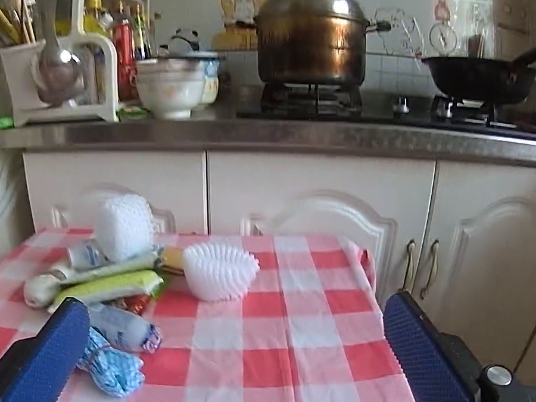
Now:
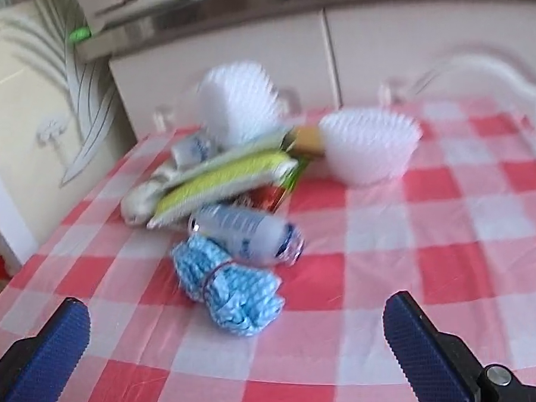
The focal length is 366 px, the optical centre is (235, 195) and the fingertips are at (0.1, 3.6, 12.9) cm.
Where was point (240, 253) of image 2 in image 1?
[116, 341]
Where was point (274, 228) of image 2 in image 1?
[141, 326]
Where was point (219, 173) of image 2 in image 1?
[105, 280]
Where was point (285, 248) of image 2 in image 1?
[147, 341]
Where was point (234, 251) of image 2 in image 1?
[111, 339]
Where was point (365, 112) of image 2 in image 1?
[221, 244]
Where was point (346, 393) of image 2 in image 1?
out of view
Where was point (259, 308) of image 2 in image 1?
[127, 379]
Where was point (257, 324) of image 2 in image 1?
[125, 389]
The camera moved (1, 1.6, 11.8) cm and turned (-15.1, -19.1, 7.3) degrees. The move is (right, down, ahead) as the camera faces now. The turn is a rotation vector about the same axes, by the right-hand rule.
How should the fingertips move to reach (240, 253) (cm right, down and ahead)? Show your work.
In image 1: (116, 341)
Lens distortion: too large to triangulate
Estimated depth ~ 27.3 cm
Right of the camera = (x - centre x) * depth / focal length = (240 - 235) * 27.3 / 366 = 0.4 cm
Down from the camera = (y - centre y) * depth / focal length = (253 - 195) * 27.3 / 366 = 4.3 cm
From the fingertips = (right, down, depth) - fingertips = (0.4, 4.3, 27.3) - (0.1, 3.6, 12.9) = (0.3, 0.7, 14.4) cm
Would closing now pinch that exact spot? no
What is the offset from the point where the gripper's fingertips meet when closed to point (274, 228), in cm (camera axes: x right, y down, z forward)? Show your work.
In image 1: (141, 326)
Lens distortion: too large to triangulate
Estimated depth ~ 26.7 cm
Right of the camera = (x - centre x) * depth / focal length = (274 - 235) * 26.7 / 366 = 2.8 cm
Down from the camera = (y - centre y) * depth / focal length = (228 - 195) * 26.7 / 366 = 2.4 cm
From the fingertips = (right, down, depth) - fingertips = (2.8, 2.4, 26.7) - (0.1, 3.6, 12.9) = (2.7, -1.2, 13.8) cm
Would closing now pinch that exact spot? no
